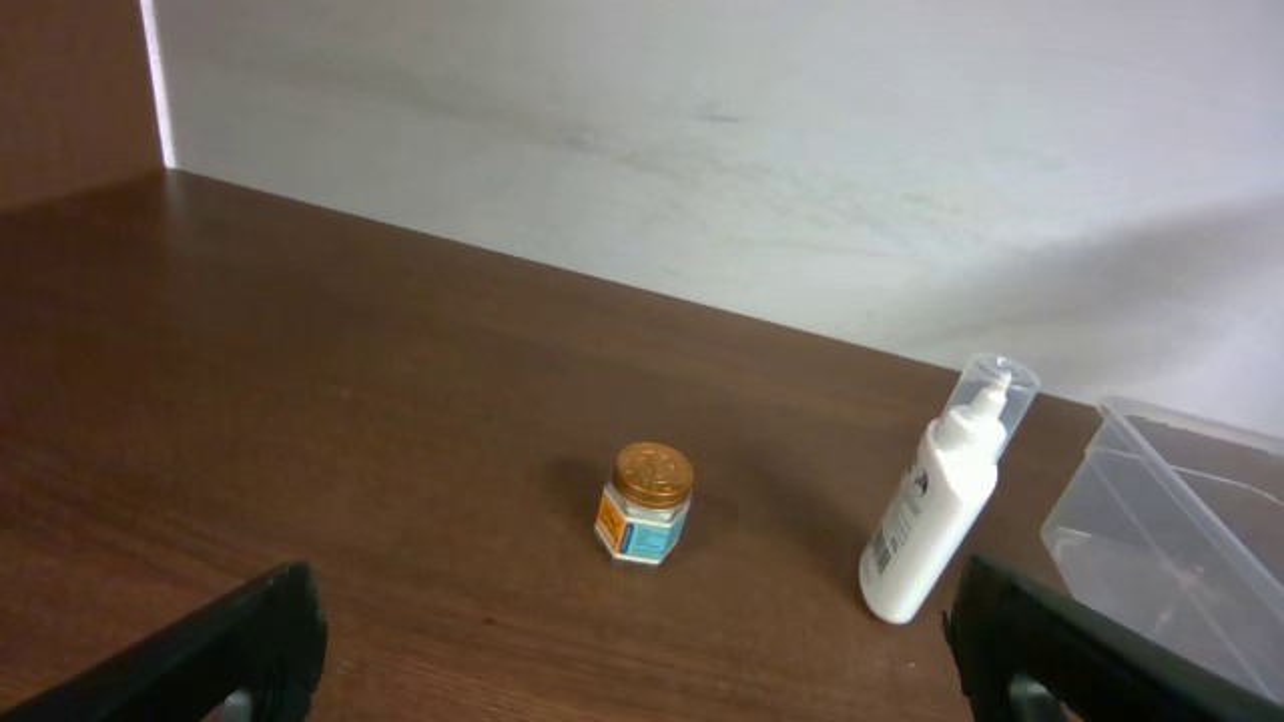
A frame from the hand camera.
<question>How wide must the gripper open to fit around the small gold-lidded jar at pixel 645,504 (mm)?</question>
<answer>39 mm</answer>
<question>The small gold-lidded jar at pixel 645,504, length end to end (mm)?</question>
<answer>58 mm</answer>
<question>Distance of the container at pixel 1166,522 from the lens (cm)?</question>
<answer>30.7 cm</answer>
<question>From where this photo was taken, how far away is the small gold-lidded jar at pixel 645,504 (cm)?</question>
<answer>30.2 cm</answer>
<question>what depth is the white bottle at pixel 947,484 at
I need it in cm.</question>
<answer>28.1 cm</answer>
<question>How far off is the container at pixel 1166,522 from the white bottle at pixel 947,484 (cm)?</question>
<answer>12.3 cm</answer>
